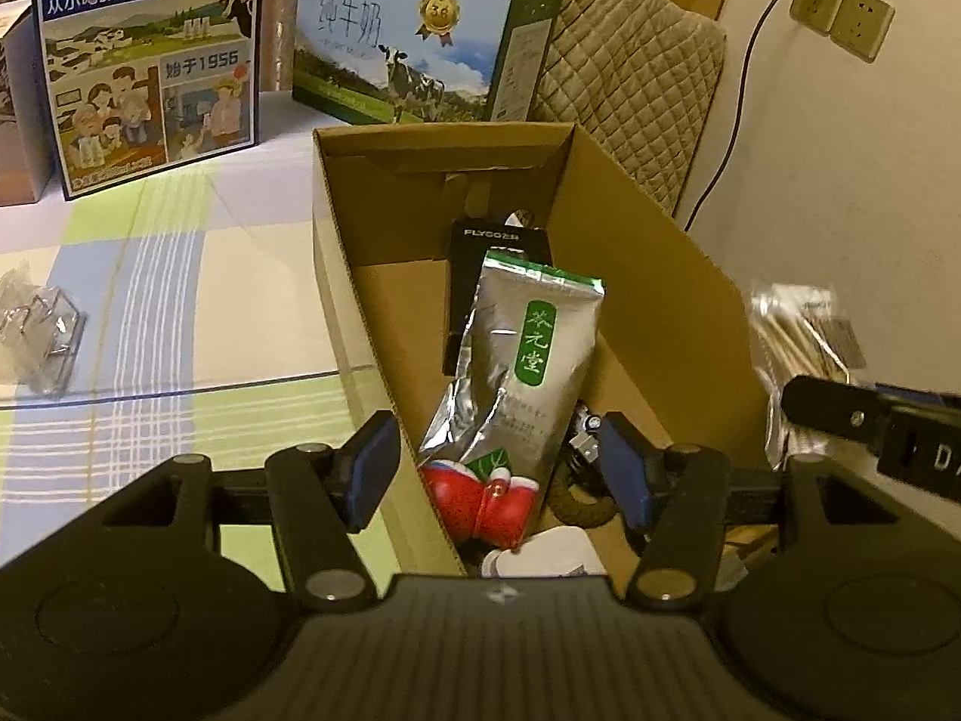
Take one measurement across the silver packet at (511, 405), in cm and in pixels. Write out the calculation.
Real span ≈ 7.8 cm
Opposite edges: (449, 384), (568, 425)
Span in the image = sqrt((568 - 449)^2 + (425 - 384)^2) = 126 px
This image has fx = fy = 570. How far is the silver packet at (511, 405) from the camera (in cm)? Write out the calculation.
Distance from the camera = focal length * real span / span in the image = 570 * 7.8 / 126 = 35.3 cm
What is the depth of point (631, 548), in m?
0.32
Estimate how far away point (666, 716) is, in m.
0.04
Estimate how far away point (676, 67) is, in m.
0.82
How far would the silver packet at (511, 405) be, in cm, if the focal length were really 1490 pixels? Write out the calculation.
Distance from the camera = focal length * real span / span in the image = 1490 * 7.8 / 126 = 92.2 cm
